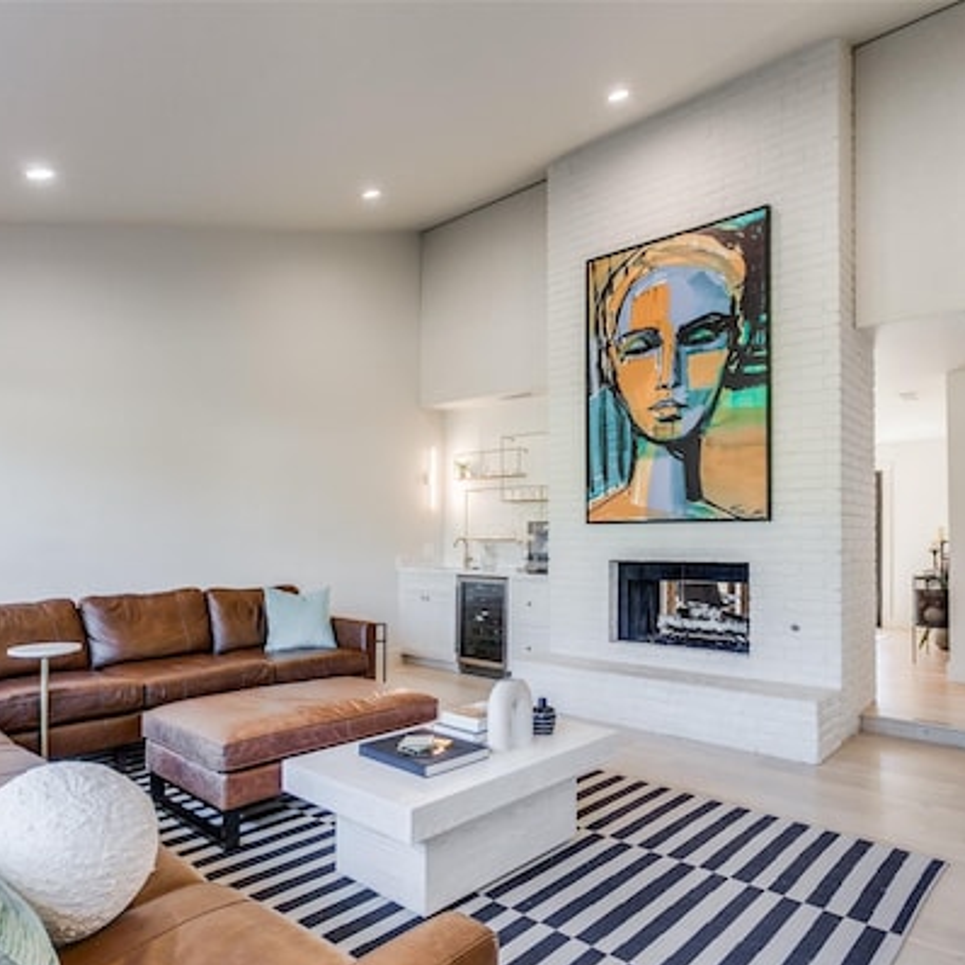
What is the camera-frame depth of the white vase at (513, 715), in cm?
278.1
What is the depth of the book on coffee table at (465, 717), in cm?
292.0
